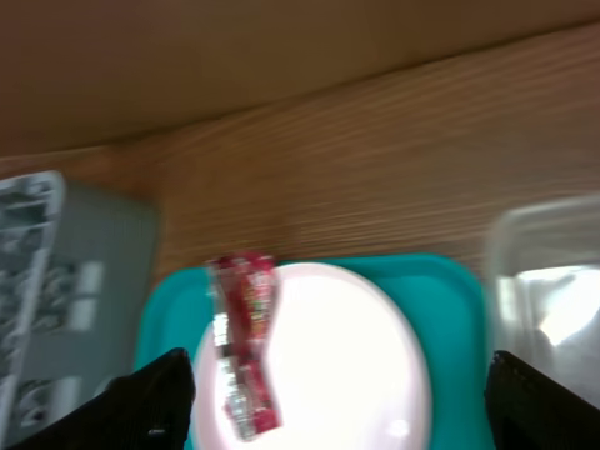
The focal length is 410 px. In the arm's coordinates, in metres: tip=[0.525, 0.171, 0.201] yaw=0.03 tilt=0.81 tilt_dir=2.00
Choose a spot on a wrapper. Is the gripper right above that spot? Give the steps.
Wrapper: at (244, 348)
Where the gripper would land: (450, 357)
Gap right in the image ≈ -0.150 m
Gap up in the image ≈ 0.005 m
Image right, in the arm's axes = (cos(yaw), sin(yaw)) = (cos(0.03), sin(0.03)) = (1.000, 0.030)
Image up, in the arm's axes = (-sin(yaw), cos(yaw)) = (-0.030, 1.000)
Move = gap right × image right + gap up × image up = -0.150 × (1.000, 0.030) + 0.005 × (-0.030, 1.000) = (-0.150, 0.001) m
Target = tip + move = (0.525, 0.171) + (-0.150, 0.001) = (0.375, 0.172) m
Distance to move = √((-0.150)² + 0.001²) = 0.150 m
Lined up (within 0.02 m)? 0.150 ≥ 0.02, so no
